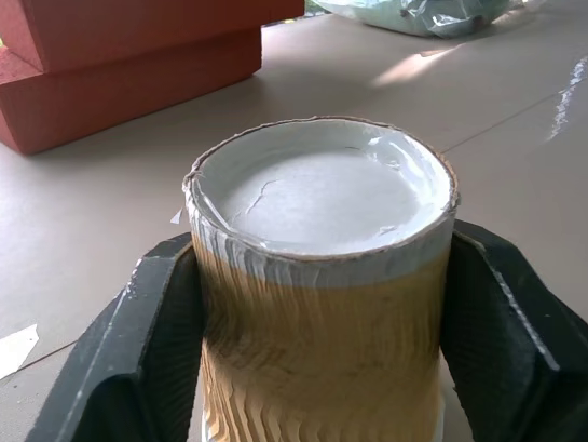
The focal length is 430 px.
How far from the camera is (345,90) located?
36.9 cm

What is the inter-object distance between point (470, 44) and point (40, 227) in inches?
18.32

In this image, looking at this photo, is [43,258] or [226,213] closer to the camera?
[226,213]

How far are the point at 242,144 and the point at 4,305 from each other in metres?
0.13

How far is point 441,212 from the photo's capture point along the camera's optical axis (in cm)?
7.5

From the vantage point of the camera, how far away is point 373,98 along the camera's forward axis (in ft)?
1.14

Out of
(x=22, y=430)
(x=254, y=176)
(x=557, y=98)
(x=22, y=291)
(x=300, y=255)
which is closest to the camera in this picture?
(x=300, y=255)

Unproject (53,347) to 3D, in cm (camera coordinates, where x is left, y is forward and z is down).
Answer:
(8.5, 14.6, 4.5)

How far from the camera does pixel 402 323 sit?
7.5cm

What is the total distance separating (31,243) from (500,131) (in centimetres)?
28.6

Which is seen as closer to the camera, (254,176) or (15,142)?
(254,176)

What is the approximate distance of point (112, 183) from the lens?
24.3 cm

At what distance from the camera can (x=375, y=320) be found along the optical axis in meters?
0.07

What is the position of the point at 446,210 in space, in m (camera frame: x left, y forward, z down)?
(-0.026, 0.076, -0.002)

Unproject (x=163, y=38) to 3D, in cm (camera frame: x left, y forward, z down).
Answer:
(8.8, 28.0, -12.3)

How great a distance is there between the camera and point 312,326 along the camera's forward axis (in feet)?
0.23

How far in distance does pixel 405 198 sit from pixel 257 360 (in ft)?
0.14

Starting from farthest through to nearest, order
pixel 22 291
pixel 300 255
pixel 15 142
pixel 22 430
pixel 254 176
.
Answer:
pixel 15 142
pixel 22 291
pixel 22 430
pixel 254 176
pixel 300 255

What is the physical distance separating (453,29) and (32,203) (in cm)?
44.8

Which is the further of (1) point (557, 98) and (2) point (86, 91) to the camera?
(1) point (557, 98)

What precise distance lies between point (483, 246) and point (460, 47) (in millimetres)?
464

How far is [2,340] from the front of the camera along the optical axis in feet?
0.49

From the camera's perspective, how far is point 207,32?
0.30 metres
